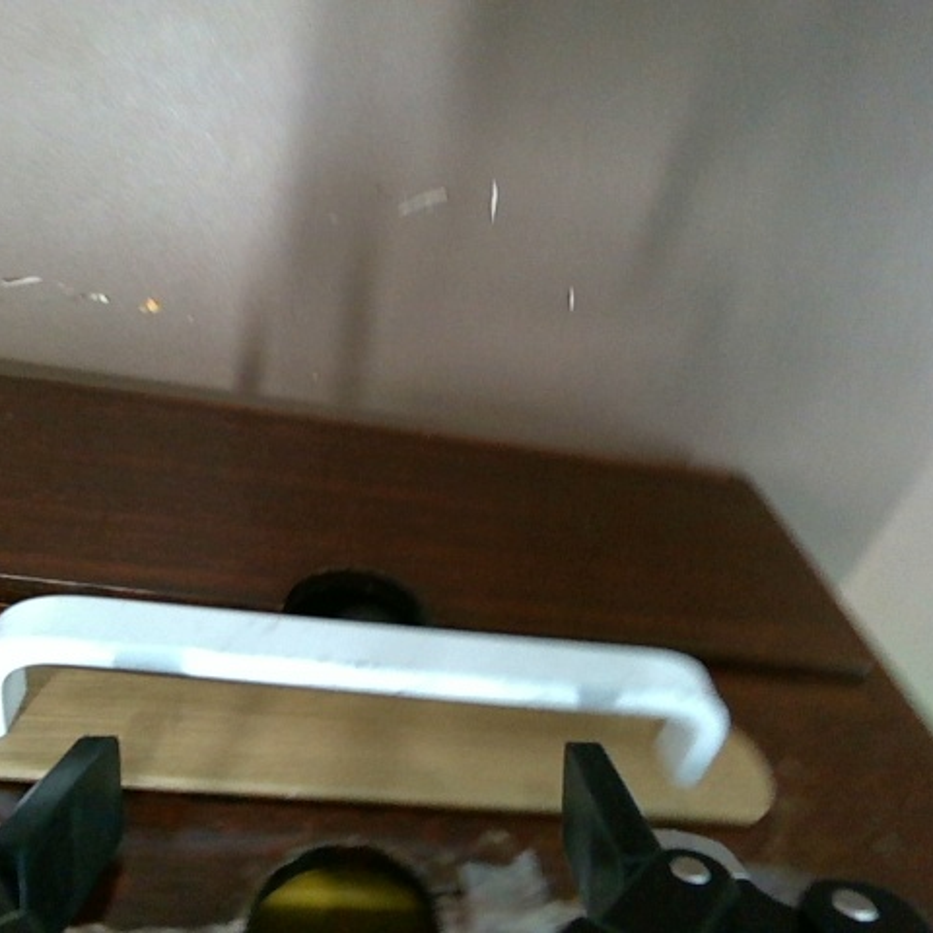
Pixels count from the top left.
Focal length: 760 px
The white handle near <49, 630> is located 3 in from the end effector's fingertips.
